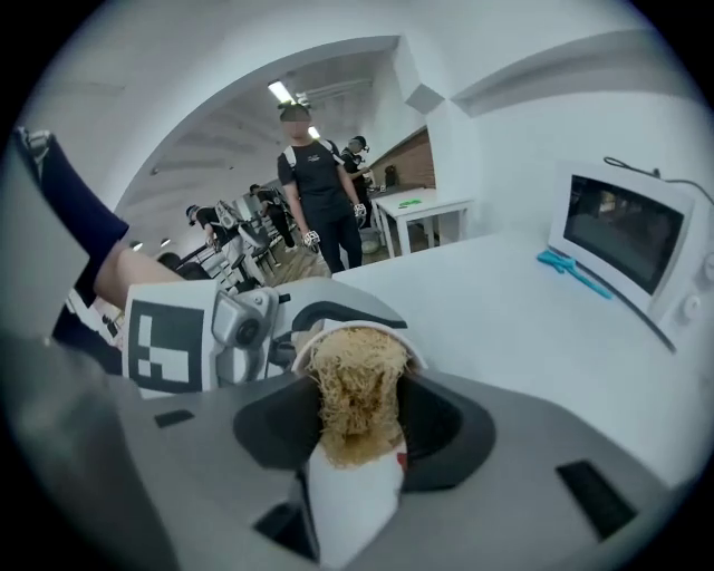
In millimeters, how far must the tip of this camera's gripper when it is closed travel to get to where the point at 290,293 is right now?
65

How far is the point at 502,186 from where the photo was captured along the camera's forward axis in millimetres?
812

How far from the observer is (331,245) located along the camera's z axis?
4.005ft

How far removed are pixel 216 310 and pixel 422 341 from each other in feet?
0.834

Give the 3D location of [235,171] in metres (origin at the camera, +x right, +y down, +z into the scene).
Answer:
(-3.631, -3.211, 3.606)

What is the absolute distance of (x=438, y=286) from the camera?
0.339 meters

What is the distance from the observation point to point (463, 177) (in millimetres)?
1021

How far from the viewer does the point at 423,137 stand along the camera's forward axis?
1530mm

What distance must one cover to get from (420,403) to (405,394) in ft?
0.041

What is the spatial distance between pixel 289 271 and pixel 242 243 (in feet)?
3.056

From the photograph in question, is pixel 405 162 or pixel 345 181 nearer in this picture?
pixel 345 181

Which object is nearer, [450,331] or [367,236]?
[450,331]

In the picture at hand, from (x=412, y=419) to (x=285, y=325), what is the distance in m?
0.099

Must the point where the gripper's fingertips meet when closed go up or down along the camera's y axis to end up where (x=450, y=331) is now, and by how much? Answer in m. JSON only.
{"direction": "down", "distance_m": 0.025}

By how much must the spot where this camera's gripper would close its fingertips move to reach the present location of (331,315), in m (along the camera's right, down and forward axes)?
(-0.017, -0.027, 0.025)

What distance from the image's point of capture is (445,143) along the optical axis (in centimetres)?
99.1

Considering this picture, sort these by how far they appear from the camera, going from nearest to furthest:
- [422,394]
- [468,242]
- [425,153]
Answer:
[422,394], [468,242], [425,153]

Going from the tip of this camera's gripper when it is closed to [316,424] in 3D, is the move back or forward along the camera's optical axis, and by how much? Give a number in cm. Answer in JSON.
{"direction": "back", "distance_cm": 3.1}

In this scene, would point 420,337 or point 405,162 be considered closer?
point 420,337

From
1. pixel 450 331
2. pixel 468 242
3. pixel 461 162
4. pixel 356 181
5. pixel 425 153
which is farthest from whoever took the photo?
pixel 356 181

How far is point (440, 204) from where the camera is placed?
3.045 feet

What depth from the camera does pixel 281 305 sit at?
11.4 centimetres

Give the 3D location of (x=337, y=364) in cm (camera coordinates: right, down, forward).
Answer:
(-1.3, 4.3, 8.4)

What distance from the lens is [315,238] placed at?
3.600 feet

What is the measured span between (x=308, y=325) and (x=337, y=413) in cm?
6.8

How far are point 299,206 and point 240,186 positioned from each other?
487.3cm

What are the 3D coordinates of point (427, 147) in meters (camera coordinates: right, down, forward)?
(0.754, -1.559, 1.552)
